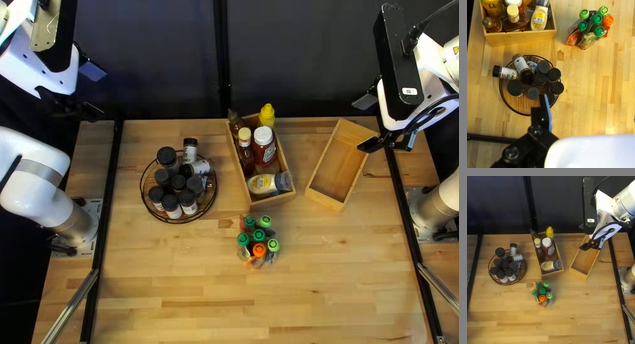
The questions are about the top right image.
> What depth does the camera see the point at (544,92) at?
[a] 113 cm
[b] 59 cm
b
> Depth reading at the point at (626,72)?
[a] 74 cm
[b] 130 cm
a
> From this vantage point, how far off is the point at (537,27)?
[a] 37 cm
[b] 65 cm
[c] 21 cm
b
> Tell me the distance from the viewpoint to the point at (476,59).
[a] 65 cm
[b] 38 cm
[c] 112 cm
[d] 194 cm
a
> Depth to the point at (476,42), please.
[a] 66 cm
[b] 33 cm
a
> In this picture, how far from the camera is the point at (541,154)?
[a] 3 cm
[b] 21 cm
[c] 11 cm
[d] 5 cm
c
